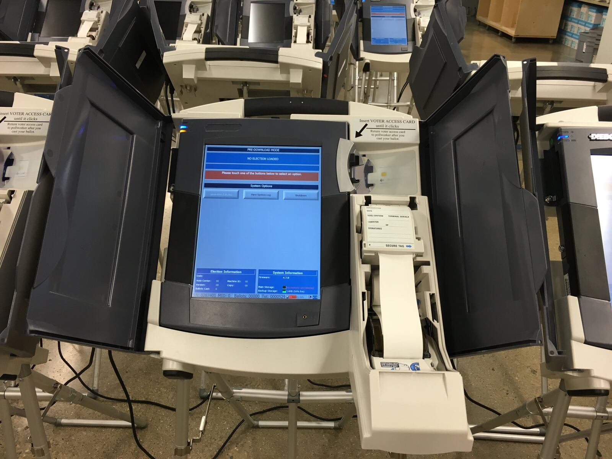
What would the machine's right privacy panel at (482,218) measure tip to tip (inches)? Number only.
18.4
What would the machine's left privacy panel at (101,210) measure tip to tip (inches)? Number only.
18.6
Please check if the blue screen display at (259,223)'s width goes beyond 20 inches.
No.
